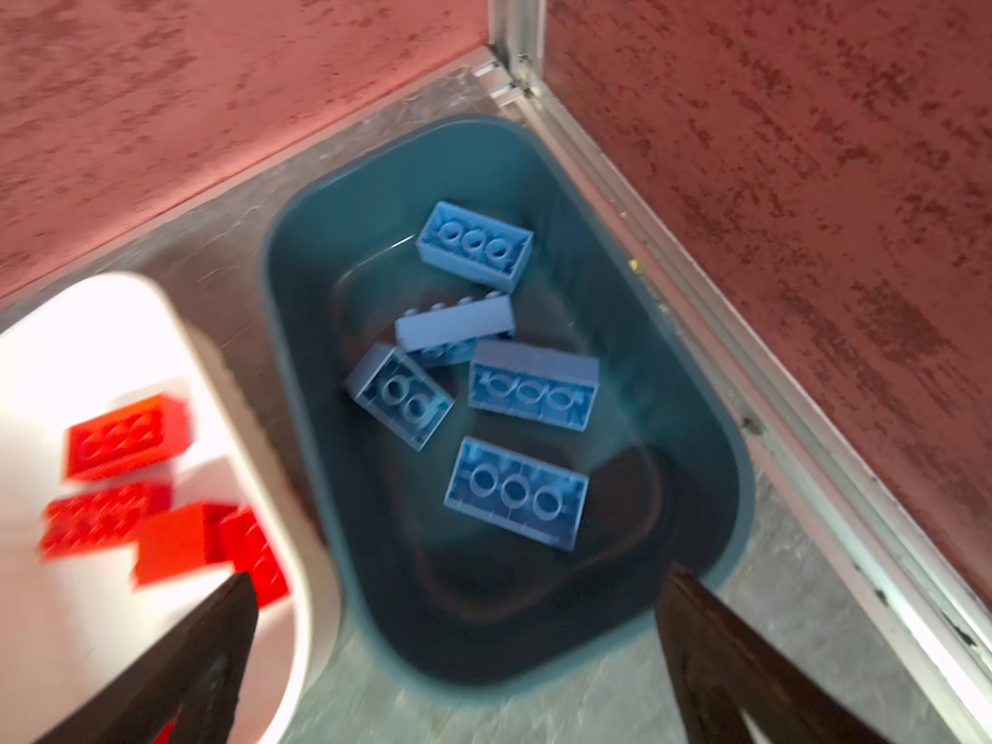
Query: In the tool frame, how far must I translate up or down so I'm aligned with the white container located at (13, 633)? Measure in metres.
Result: 0.122 metres down
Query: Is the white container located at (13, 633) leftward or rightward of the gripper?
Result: left
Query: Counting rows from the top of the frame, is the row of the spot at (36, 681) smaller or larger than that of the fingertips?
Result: larger
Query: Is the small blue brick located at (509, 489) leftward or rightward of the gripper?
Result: right
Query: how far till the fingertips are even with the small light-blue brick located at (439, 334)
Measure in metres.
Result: 0.148 metres
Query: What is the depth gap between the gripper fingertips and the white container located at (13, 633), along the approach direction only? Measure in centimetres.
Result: 7.0 centimetres
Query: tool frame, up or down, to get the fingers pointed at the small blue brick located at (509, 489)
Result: down
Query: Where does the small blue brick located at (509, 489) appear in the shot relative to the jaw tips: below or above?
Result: above
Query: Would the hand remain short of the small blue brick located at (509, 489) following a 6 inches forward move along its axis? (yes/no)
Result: no
